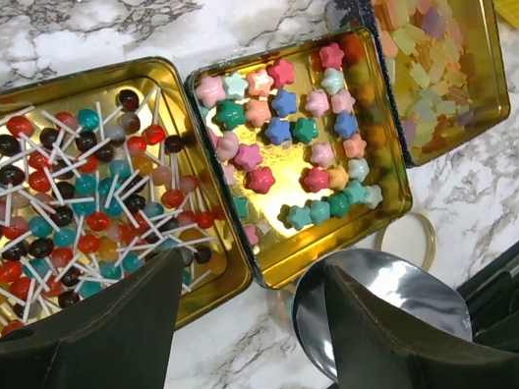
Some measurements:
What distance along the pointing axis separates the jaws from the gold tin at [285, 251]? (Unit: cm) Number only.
12.8
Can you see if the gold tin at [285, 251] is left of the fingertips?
no
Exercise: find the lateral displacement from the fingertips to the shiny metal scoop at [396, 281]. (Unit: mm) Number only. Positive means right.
+61
